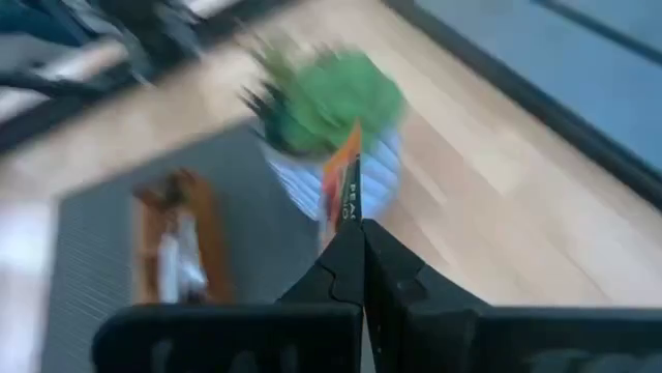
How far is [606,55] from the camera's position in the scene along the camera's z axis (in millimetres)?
1303

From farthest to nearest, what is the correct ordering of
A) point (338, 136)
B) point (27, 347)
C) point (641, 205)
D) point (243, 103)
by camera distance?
1. point (243, 103)
2. point (27, 347)
3. point (641, 205)
4. point (338, 136)

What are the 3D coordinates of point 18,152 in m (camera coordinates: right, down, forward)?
(-0.503, -0.056, 0.537)

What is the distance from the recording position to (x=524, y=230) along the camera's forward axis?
1.052 ft

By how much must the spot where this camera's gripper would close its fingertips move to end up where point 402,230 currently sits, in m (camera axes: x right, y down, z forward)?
(0.064, 0.025, 0.236)

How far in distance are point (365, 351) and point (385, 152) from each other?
17.2cm

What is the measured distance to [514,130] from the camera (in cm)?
37.9

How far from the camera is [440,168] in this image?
374mm

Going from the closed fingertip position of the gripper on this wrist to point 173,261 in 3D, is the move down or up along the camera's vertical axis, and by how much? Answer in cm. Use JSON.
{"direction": "down", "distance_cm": 4.9}

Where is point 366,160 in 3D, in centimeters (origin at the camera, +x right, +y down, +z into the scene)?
(3.0, -2.3, 27.9)

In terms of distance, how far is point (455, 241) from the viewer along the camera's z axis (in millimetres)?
328

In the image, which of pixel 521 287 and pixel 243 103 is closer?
pixel 521 287

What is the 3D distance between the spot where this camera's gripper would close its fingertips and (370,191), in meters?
0.201

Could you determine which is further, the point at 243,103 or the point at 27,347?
the point at 243,103

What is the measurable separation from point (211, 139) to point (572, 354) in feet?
1.572

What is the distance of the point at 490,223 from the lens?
33.1 cm

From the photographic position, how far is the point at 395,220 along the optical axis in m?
0.353

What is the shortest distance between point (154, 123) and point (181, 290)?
1.032 feet

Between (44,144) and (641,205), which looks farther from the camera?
(44,144)

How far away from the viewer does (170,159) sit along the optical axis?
0.464m

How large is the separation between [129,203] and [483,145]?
445 mm

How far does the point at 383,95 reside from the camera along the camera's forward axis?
10.26 inches

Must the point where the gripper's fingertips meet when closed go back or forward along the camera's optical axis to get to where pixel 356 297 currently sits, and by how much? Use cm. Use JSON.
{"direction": "back", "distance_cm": 4.5}

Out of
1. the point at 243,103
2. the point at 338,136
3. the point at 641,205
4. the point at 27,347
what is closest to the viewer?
the point at 338,136

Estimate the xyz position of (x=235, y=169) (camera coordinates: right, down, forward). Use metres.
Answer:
(-0.121, -0.023, 0.432)

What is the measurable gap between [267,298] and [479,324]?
0.326 metres

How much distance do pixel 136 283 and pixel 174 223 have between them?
3.92 inches
